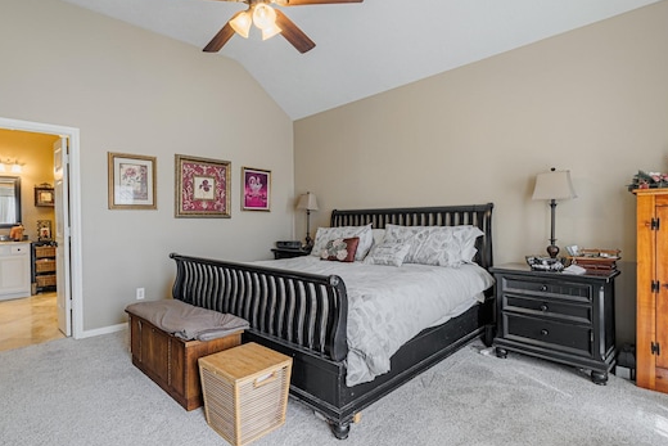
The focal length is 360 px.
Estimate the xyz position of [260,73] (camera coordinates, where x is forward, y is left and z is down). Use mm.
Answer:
(5103, 1067, -2122)

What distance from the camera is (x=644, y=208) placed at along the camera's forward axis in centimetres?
275

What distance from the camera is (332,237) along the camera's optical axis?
429cm

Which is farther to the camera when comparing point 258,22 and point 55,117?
point 55,117

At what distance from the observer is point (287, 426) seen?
7.00 ft

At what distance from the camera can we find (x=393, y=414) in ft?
7.53

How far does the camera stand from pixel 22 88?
323cm

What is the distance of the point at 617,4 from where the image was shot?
3.11m

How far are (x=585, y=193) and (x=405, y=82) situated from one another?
223cm

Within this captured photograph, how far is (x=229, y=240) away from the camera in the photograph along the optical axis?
16.2 feet

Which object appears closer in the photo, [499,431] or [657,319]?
[499,431]

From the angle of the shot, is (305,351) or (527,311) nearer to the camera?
(305,351)

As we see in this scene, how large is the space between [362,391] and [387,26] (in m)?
3.45

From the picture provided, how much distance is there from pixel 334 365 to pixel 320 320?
0.26 m

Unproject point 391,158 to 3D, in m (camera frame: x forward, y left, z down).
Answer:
(4.64, -0.70, -0.81)

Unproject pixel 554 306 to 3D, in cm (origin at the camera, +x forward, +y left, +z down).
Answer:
(302, -172, 66)

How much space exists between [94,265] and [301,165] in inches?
125

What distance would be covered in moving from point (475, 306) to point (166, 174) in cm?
369

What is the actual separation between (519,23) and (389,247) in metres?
2.35

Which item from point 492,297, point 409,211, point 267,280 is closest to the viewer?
point 267,280

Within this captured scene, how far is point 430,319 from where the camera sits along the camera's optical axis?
106 inches

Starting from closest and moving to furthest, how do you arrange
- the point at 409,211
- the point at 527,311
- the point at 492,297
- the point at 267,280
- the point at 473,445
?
the point at 473,445, the point at 267,280, the point at 527,311, the point at 492,297, the point at 409,211

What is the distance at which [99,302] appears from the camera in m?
3.74
